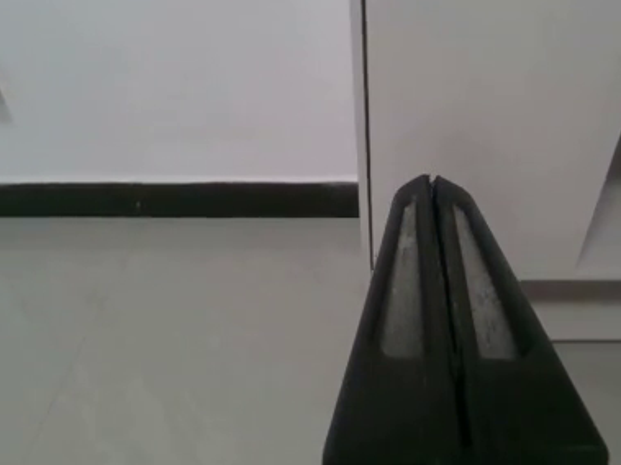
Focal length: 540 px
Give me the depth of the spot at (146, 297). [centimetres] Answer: 77.8 cm.
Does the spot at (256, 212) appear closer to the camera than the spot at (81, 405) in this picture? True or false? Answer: False.
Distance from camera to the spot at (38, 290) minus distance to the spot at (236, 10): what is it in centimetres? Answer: 15.1 cm.
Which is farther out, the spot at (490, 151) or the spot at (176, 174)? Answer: The spot at (176, 174).
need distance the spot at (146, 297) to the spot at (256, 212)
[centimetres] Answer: 20.1 cm.
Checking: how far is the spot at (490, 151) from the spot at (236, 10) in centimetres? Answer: 37.2 cm.
